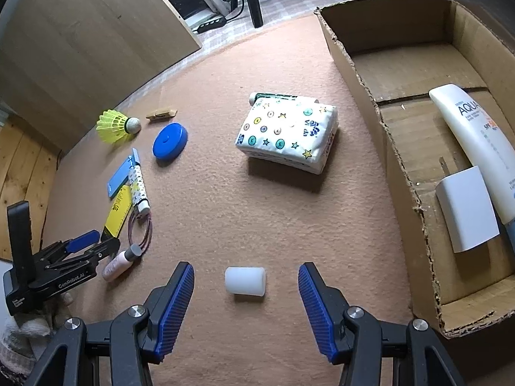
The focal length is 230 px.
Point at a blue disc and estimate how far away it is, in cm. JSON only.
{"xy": [170, 142], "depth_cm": 25.8}
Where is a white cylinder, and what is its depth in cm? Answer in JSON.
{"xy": [247, 281], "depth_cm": 16.6}
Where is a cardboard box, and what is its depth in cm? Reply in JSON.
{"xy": [396, 46], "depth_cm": 16.0}
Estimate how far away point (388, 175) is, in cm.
13.5
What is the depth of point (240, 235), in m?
0.194
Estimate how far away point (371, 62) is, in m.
0.170
